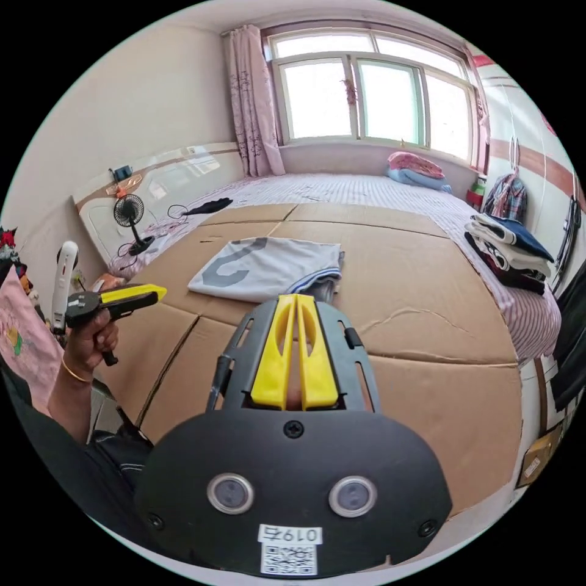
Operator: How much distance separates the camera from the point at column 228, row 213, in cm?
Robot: 95.2
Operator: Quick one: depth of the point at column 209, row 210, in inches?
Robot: 45.4
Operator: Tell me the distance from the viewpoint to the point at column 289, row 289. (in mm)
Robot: 337
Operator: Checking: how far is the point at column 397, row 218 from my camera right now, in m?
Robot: 0.653
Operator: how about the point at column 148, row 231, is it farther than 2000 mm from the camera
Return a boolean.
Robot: False
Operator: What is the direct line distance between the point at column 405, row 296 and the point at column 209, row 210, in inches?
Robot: 55.3
